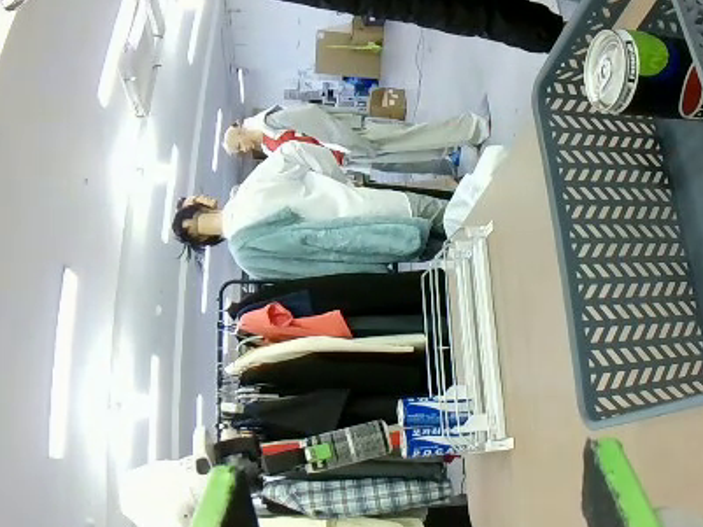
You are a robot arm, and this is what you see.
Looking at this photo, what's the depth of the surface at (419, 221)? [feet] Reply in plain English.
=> Somewhere near 6.8 ft.
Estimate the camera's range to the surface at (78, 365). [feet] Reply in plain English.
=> The camera is 11.3 ft from the surface at (78, 365).
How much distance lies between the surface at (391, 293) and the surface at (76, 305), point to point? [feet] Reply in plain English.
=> It's about 7.4 ft.
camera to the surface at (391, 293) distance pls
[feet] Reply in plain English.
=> I'd estimate 6.7 ft.
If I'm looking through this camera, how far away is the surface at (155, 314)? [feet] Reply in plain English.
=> Roughly 15.0 ft from the viewpoint.
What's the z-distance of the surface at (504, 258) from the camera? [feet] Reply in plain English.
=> It's about 3.6 ft away.
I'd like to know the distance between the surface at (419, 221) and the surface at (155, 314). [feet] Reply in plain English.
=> Close to 10.0 ft.
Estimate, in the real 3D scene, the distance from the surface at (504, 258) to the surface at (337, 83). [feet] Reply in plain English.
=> I get 15.2 ft.
